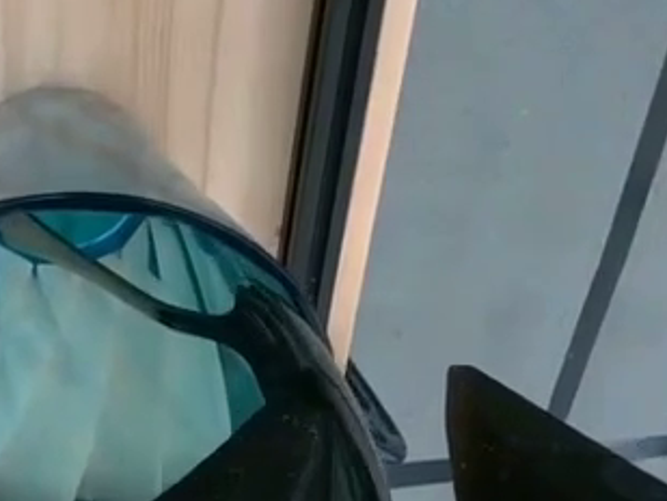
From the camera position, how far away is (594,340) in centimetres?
144.5

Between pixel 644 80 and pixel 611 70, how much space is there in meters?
0.078

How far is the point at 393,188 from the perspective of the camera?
1.137 m

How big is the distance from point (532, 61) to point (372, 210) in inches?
37.30

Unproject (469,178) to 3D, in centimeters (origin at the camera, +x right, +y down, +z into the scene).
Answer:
(22.8, -12.0, 118.3)

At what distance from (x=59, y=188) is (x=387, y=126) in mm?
184

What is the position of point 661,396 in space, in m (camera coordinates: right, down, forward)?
(0.754, 0.336, 1.597)

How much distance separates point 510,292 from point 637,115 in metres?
0.389

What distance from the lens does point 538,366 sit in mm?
1412

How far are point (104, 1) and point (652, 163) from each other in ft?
4.188

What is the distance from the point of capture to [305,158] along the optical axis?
0.276 metres

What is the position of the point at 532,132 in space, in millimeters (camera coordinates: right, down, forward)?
(336, -198, 1193)

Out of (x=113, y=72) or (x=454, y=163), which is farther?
(x=454, y=163)

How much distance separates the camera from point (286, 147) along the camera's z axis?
0.280 m

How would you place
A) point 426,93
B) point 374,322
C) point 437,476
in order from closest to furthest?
1. point 426,93
2. point 374,322
3. point 437,476

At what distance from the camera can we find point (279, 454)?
75 mm

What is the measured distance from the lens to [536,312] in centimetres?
135.2

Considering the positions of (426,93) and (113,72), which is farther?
(426,93)

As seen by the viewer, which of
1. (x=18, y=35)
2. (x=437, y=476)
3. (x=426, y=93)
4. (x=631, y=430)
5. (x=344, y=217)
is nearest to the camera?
(x=18, y=35)

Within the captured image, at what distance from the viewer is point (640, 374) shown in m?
1.541

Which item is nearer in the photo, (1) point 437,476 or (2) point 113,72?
(2) point 113,72

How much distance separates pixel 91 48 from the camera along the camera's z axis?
0.786 feet

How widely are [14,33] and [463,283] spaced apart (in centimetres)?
109.2
